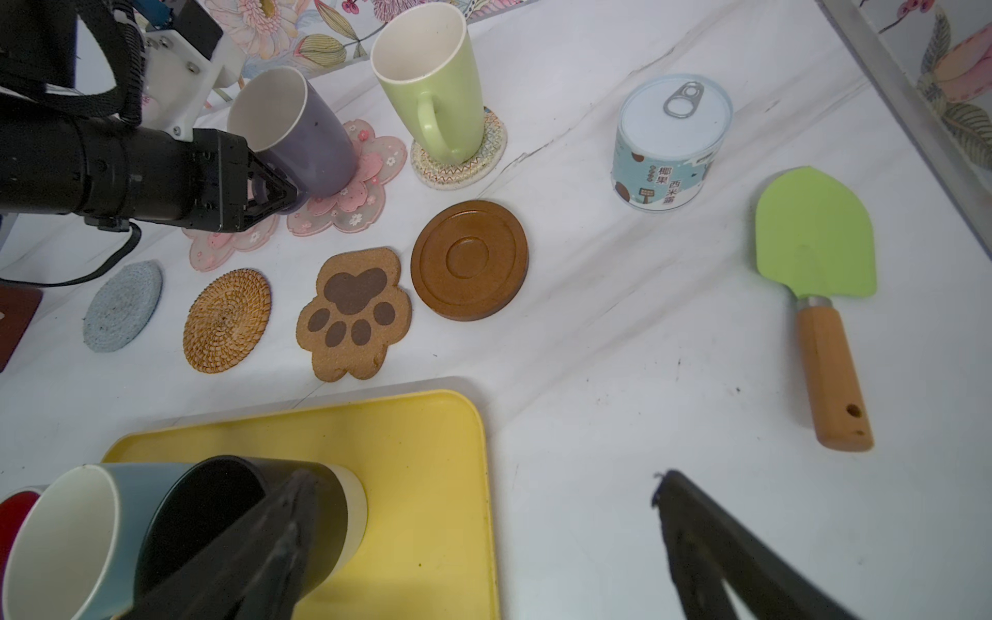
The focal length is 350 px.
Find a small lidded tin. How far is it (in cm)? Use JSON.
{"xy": [670, 143], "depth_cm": 24.3}
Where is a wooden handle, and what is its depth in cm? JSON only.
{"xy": [833, 377], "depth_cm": 19.8}
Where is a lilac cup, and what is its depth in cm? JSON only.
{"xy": [300, 135], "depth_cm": 31.4}
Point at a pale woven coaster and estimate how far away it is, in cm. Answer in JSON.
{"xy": [484, 156], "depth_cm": 35.0}
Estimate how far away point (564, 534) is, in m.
0.231
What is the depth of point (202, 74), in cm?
25.0
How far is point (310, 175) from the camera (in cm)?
34.7
